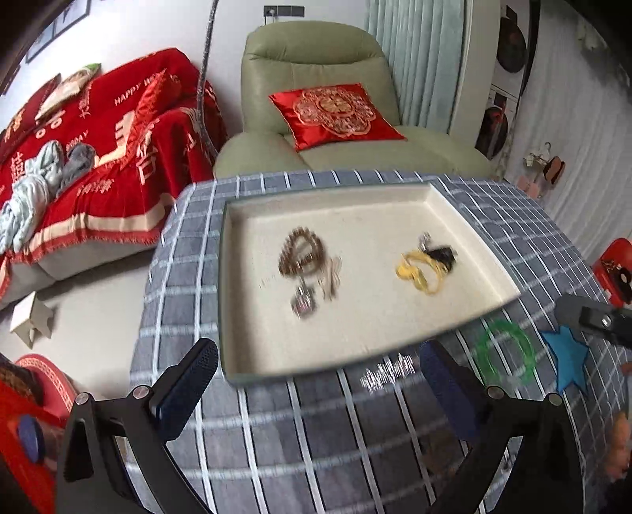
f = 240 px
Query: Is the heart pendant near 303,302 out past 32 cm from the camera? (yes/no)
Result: No
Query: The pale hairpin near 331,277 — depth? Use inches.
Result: 9.1 in
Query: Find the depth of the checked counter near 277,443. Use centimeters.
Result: 13.8 cm
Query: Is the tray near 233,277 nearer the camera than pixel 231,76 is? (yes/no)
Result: Yes
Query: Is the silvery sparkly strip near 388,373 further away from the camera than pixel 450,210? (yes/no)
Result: No
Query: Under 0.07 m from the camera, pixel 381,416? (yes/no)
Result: No
